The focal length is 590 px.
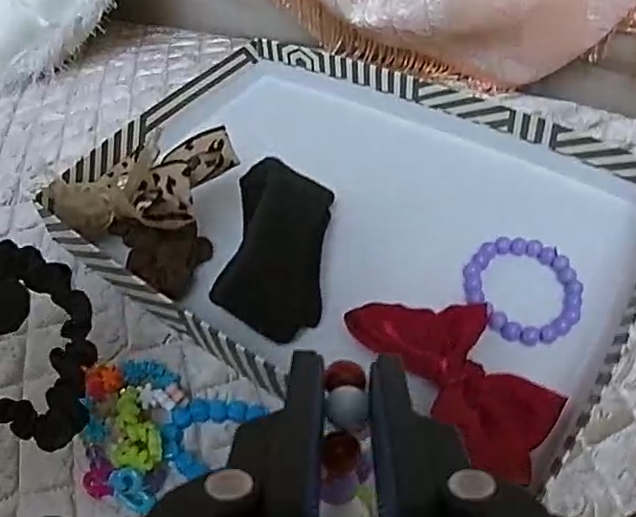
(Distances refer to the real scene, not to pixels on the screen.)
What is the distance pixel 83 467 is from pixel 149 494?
1.57 inches

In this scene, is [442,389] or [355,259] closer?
[442,389]

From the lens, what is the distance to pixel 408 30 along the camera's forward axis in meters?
0.41

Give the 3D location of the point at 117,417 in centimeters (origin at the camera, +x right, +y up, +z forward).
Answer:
(-9.4, -7.5, 25.7)

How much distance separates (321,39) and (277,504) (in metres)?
0.50

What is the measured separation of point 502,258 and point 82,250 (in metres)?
0.24

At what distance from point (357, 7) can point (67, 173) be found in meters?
0.24

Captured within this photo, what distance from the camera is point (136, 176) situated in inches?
11.58

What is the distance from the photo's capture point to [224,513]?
2.79 inches

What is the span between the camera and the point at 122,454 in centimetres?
24.2

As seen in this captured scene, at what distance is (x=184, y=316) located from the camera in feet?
0.89

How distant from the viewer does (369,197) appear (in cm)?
35.6

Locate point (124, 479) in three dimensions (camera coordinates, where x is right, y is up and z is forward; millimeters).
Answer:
(-85, -97, 235)

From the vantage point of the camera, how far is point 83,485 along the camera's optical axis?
0.804 ft

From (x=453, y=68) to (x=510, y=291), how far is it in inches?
9.15

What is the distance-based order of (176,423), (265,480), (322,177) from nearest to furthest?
(265,480) < (176,423) < (322,177)

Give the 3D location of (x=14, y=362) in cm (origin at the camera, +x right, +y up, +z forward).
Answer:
(-17.1, -6.1, 29.7)

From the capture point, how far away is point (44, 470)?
0.25m

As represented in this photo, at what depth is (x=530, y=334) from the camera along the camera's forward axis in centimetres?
27.1

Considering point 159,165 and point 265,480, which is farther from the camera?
point 159,165

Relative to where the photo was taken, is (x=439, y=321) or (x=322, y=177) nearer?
(x=439, y=321)

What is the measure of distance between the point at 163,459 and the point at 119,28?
552 millimetres

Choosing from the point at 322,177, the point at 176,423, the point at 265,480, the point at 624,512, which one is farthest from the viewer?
the point at 322,177
